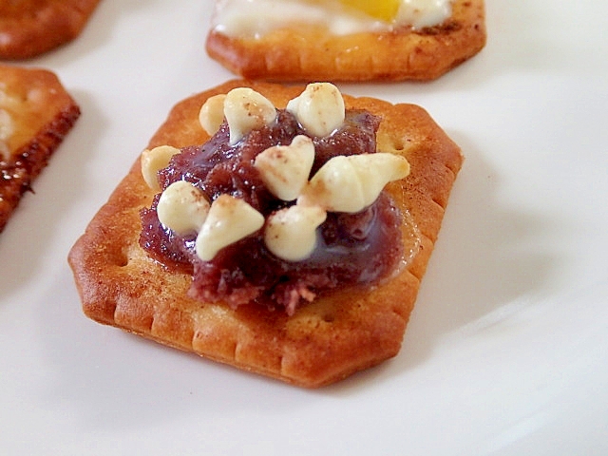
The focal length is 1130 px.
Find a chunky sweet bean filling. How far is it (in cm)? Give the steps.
Location: (254, 250)
Endpoints: (142, 216), (402, 223)
Apparent span = sqrt((402 - 142)**2 + (223 - 216)**2) = 260 px
Actual span ~ 3.5 cm
Depth = focal length * actual span / apparent span = 1130 * 3.5 / 260 = 15.2 cm
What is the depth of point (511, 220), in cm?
16.5
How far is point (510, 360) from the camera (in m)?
0.148
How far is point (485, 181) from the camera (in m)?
0.171
